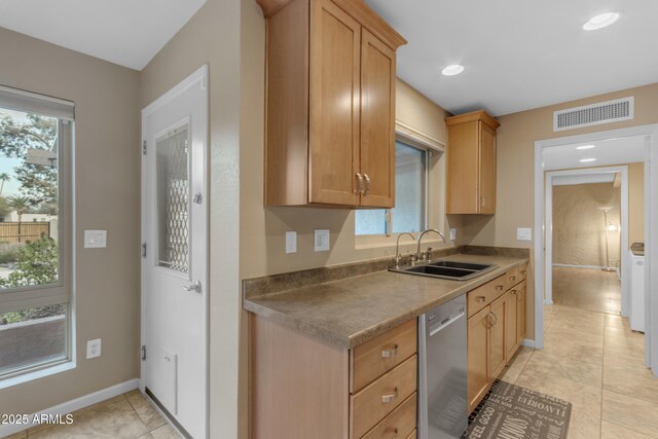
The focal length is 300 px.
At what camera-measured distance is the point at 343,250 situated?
1962 mm

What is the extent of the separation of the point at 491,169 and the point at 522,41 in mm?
1554

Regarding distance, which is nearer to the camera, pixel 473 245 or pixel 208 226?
pixel 208 226

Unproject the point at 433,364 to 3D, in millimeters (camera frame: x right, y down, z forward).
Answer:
(495, 687, 1441)

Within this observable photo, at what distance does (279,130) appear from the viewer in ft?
4.71

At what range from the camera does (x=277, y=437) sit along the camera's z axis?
1.31m

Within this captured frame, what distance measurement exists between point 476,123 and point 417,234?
128 cm

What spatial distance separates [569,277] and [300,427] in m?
8.12

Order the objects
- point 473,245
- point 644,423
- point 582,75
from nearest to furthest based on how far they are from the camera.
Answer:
point 644,423 → point 582,75 → point 473,245

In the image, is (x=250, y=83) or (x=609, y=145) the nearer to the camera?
(x=250, y=83)

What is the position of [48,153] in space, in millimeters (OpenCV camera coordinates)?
(-1874, -440, 2033)

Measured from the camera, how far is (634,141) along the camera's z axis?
3814 mm

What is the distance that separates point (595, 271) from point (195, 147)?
977cm

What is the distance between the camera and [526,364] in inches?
109

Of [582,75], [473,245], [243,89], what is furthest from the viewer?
[473,245]

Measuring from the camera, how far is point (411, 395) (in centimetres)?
131

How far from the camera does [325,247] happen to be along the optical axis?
5.99 feet

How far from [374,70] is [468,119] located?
73.2 inches

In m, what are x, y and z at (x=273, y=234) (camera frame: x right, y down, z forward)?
(-0.28, 0.08, 1.55)

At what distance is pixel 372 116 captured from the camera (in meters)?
1.63

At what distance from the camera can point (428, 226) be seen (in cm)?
308

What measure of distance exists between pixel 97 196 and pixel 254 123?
4.84 ft

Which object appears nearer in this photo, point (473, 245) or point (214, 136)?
point (214, 136)
